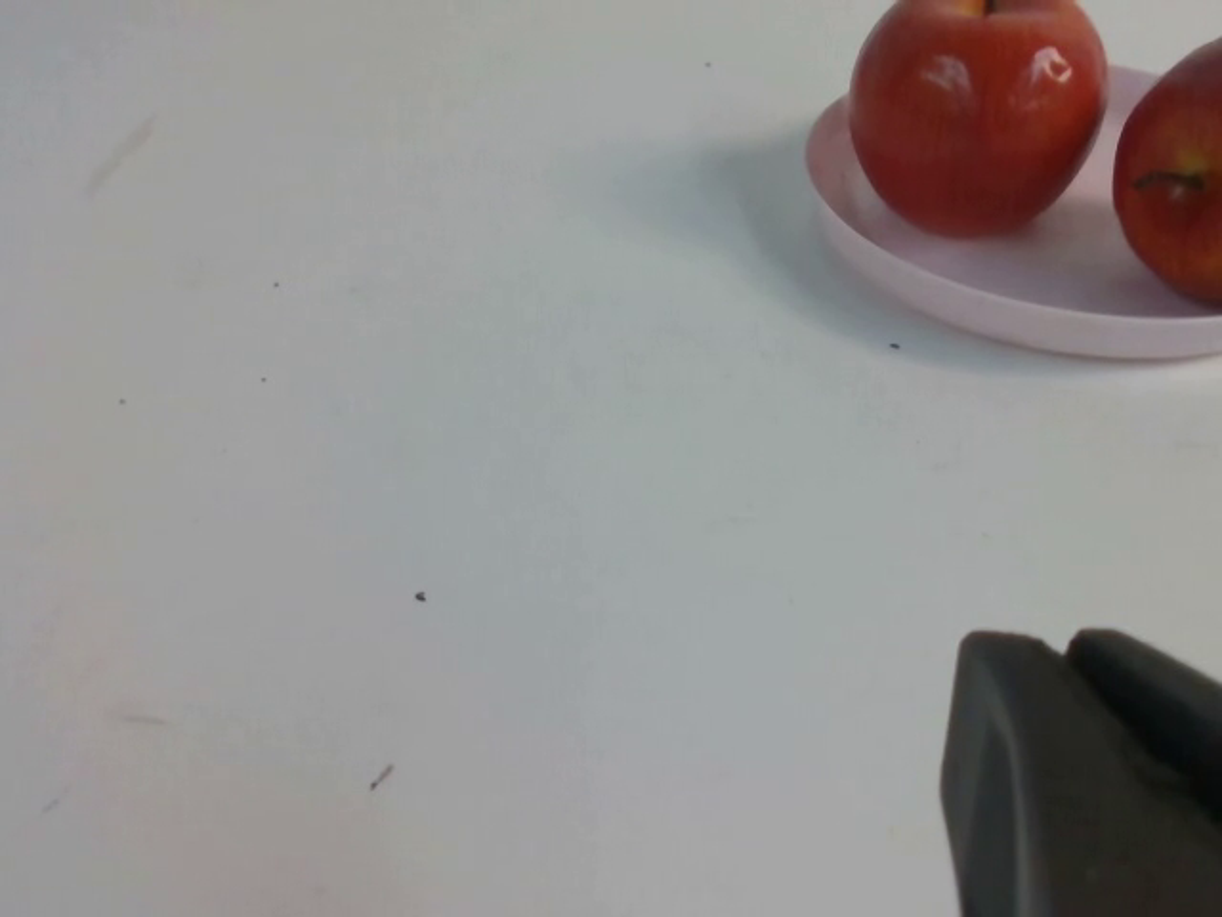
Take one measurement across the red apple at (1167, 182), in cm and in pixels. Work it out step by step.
Actual size ≈ 6.0 cm
Edges: (1167, 73), (1167, 281)
Size in the image = 281 - 73 = 208 px
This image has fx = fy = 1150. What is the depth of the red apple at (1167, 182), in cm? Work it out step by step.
Depth = focal length × actual size / size in the image = 1150 × 6.0 / 208 = 33.2 cm
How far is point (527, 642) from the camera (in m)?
0.271
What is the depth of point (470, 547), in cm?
29.6
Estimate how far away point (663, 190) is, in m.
0.432
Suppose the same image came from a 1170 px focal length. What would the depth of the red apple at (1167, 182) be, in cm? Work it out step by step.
Depth = focal length × actual size / size in the image = 1170 × 6.0 / 208 = 33.8 cm
